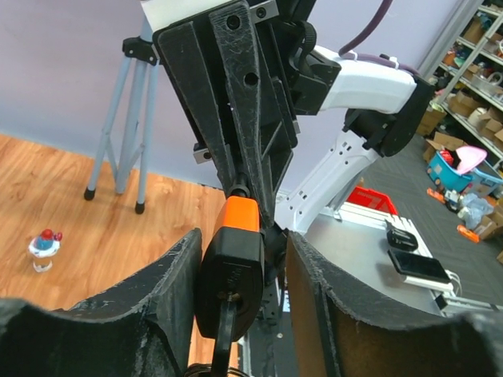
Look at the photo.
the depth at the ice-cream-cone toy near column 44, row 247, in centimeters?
It's roughly 51.3cm from the lens.

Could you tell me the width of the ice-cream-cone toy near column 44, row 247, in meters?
I'd put it at 0.038m.

